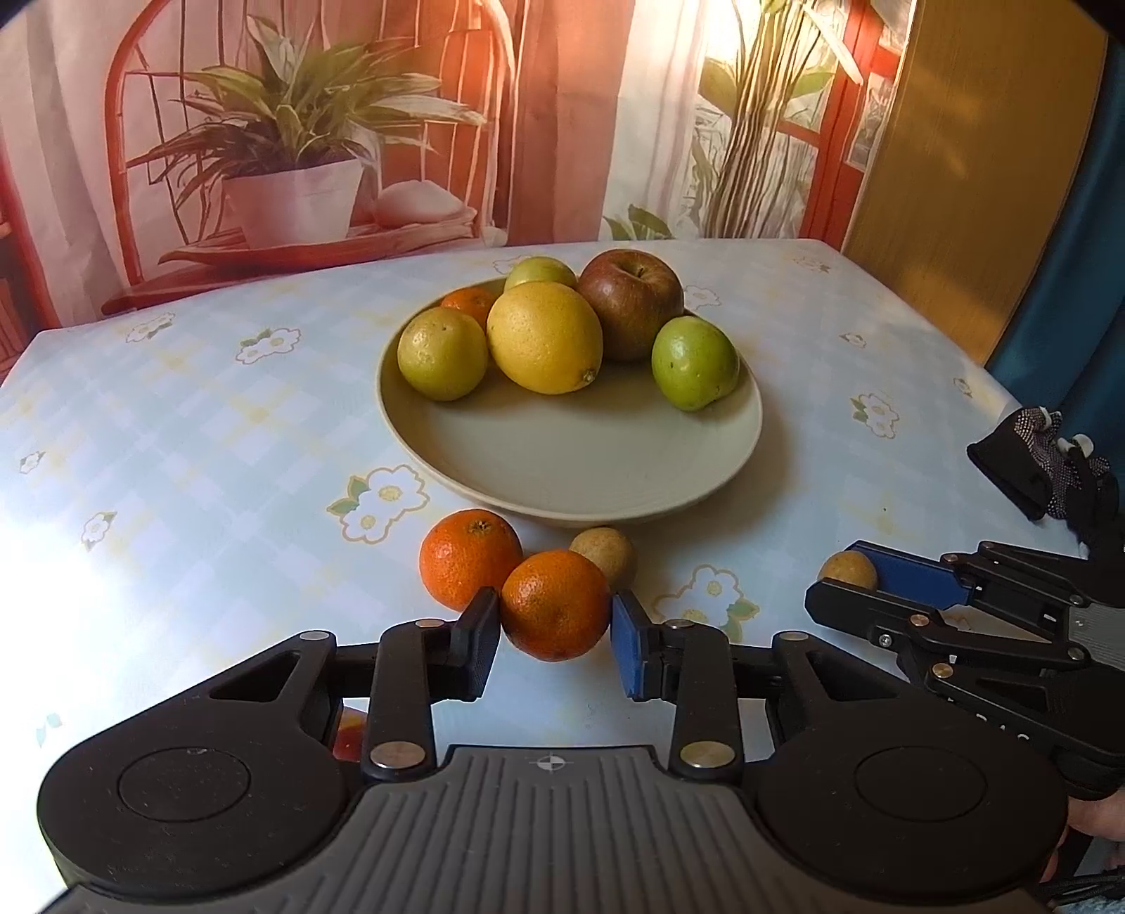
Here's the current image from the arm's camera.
Leaving out the nearer of the small orange at pixel [556, 597] and the lemon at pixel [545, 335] to the camera, is the lemon the one left?
A: no
B: yes
B
Making a collage where they overlap and the real depth order is kept, which of the green fruit at pixel [697, 363] or the small orange at pixel [556, 597] goes in front?
A: the small orange
B: the green fruit
A
